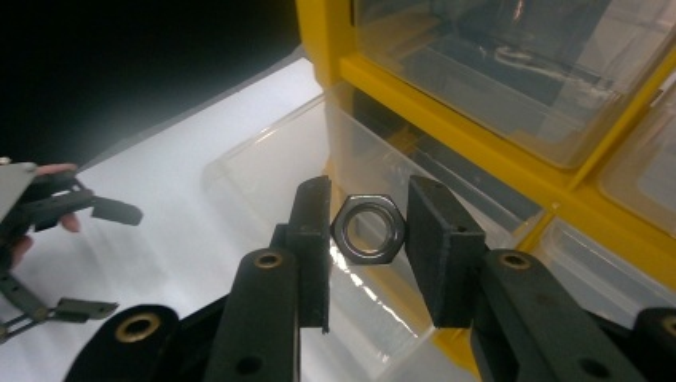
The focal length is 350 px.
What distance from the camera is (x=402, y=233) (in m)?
0.10

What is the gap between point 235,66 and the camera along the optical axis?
52.5 cm

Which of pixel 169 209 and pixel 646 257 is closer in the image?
pixel 646 257

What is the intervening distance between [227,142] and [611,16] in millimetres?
421

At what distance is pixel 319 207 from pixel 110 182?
0.43 meters

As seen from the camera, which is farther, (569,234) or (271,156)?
(271,156)

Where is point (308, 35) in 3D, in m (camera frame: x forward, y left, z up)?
(0.178, 0.015, 0.080)

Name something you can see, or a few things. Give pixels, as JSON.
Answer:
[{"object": "clear drawer", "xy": [276, 172]}, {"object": "hex nut", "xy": [369, 229]}]

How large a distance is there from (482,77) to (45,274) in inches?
17.17

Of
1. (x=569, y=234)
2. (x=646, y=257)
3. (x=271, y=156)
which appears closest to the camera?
(x=646, y=257)

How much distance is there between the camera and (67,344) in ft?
1.01

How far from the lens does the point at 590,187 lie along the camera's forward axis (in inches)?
4.65

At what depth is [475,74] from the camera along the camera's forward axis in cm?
13.1

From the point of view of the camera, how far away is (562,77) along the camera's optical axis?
0.351ft

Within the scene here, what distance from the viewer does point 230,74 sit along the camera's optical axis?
528mm

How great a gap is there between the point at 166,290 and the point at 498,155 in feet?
1.06

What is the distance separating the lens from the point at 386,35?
157 mm

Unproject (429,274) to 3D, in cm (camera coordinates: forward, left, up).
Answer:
(8.4, -2.2, -2.0)
